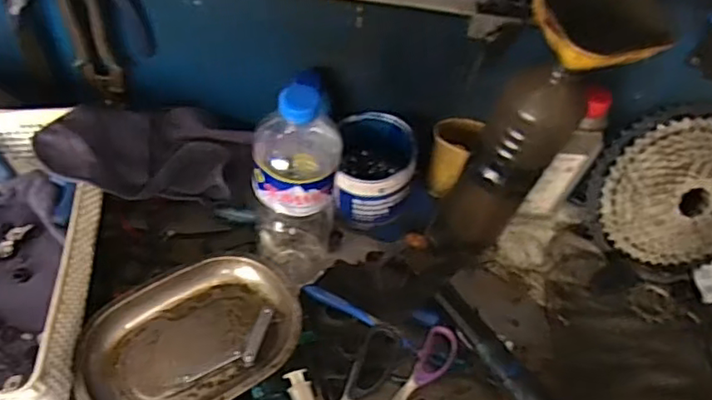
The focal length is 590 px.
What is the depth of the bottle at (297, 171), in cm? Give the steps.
Edge pixels: (318, 85), (293, 286)
True size ≈ 19.9 cm
Apparent size = √((318 - 293)² + (286 - 85)²) = 203 px
Depth = focal length × true size / apparent size = 590 × 19.9 / 203 = 57.8 cm
